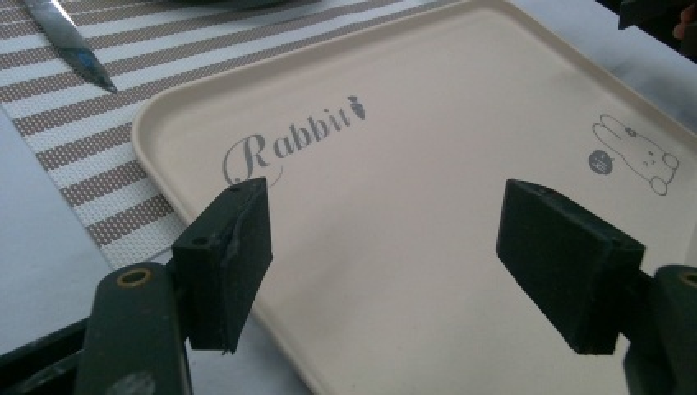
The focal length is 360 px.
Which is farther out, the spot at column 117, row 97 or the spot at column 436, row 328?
The spot at column 117, row 97.
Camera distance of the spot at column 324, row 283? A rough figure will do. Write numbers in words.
One hundred fifty-four millimetres.
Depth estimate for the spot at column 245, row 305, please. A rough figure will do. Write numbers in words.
Eighty-three millimetres.
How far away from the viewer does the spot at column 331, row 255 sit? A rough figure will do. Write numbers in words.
One hundred sixty-two millimetres.
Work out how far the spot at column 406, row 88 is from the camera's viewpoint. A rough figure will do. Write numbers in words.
Two hundred forty-nine millimetres.
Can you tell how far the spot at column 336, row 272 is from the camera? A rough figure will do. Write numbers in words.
One hundred fifty-eight millimetres.
